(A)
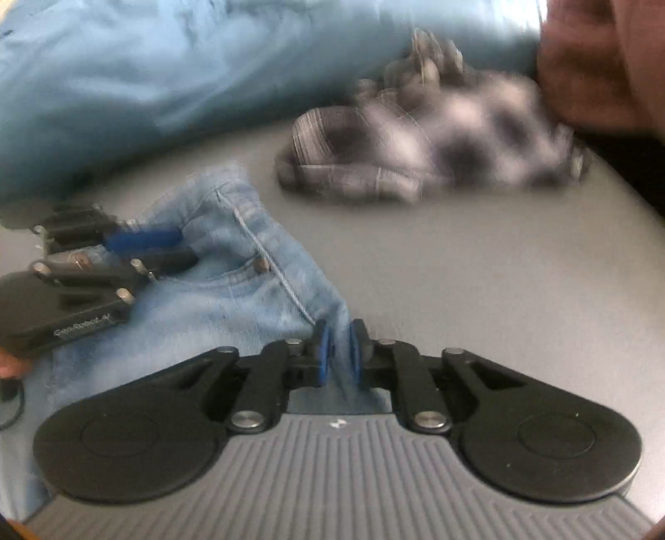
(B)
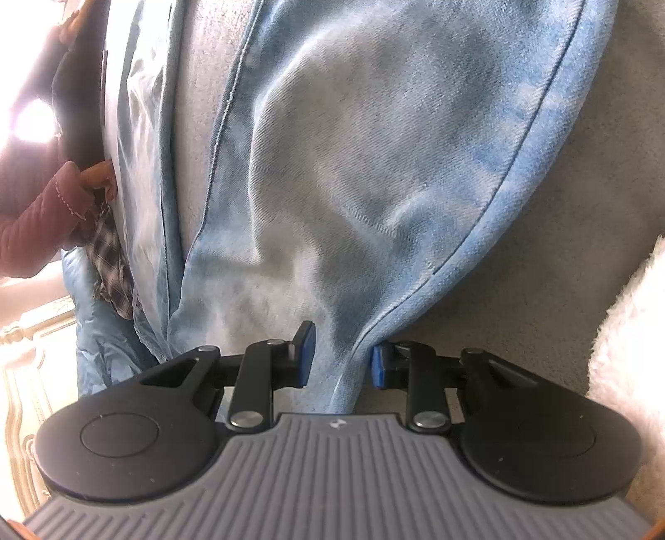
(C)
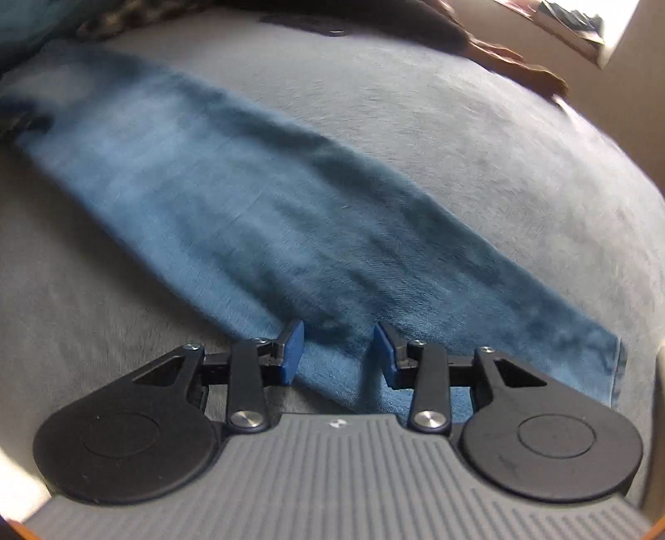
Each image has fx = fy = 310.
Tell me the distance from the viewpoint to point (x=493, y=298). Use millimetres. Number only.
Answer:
173
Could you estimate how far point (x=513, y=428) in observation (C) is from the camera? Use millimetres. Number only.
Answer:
54
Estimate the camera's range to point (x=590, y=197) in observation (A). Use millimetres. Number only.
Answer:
225
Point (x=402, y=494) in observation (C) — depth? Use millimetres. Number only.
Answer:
42
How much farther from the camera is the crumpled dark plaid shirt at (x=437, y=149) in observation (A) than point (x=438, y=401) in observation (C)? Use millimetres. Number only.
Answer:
121
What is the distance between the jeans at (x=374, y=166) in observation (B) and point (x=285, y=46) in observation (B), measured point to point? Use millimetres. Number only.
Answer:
82
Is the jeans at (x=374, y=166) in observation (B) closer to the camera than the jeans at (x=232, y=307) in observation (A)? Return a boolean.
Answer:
True
